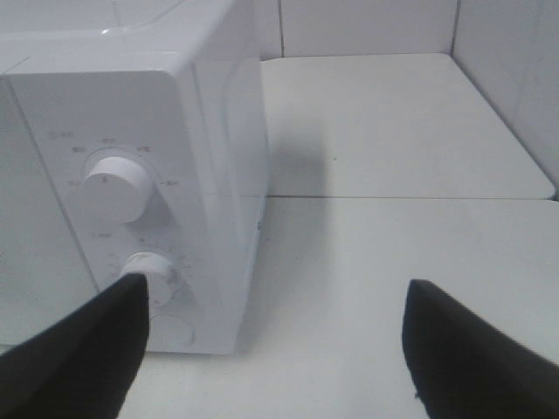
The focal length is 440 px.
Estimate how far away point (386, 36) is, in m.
0.89
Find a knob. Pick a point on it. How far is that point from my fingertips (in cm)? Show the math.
Where the fingertips would meet: at (280, 307), depth ≈ 12.0 cm
Knob: at (117, 188), depth ≈ 24.3 cm
Forward = object depth - fingertip depth = 24.3 - 12.0 = 12.3 cm
Right of the fingertips ≈ -9.0 cm
Down from the fingertips ≈ -3.4 cm
Straight-line distance = √(forward² + right² + down²) = √(12.3² + (-9.0)² + (-3.4)²) = 15.6 cm
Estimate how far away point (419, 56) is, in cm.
95.7
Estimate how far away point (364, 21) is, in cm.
87.8
